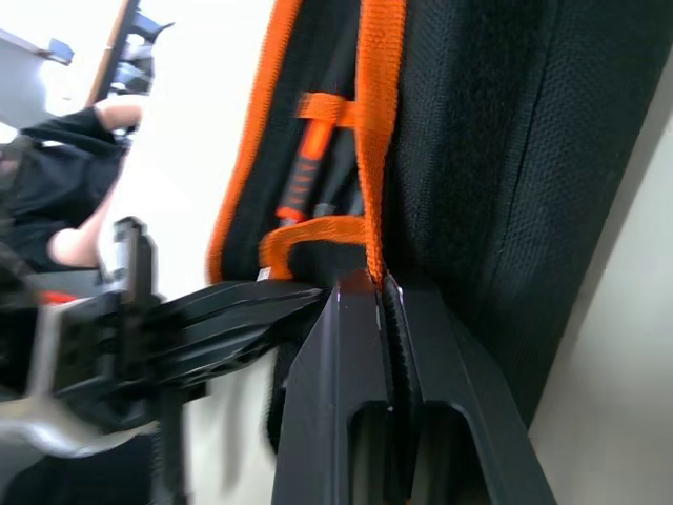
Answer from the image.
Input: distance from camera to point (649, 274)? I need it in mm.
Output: 81 mm or so.
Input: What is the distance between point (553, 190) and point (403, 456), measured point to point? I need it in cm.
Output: About 5.8 cm.
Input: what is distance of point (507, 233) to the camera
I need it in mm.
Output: Approximately 86 mm.
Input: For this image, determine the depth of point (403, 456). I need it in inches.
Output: 2.5 in from the camera.
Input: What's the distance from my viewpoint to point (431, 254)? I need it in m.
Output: Somewhere near 0.094 m.
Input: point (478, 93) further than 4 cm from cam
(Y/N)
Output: Y
